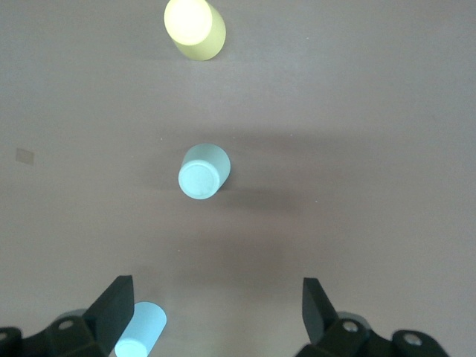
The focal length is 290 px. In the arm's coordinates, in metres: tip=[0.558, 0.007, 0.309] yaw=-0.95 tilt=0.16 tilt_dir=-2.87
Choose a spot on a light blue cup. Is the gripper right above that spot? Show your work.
Light blue cup: pixel (204, 172)
Where the gripper would land: (241, 165)
Gap right in the image: about -0.047 m
Gap up in the image: about 0.008 m, ignoring height (the point only appears below the landing spot because of the viewpoint)
Image right, in the arm's axes = (cos(yaw), sin(yaw)) = (cos(-0.95), sin(-0.95)) = (0.582, -0.813)
Image up, in the arm's axes = (-sin(yaw), cos(yaw)) = (0.813, 0.582)
Move = gap right * image right + gap up * image up = -0.047 * (0.582, -0.813) + 0.008 * (0.813, 0.582) = (-0.021, 0.043) m
Goal = tip + move = (0.558, 0.007) + (-0.021, 0.043) = (0.537, 0.050) m
Distance to move = sqrt((-0.021)^2 + 0.043^2) = 0.048 m
Lined up (within 0.02 m)? 0.048 >= 0.02, so no
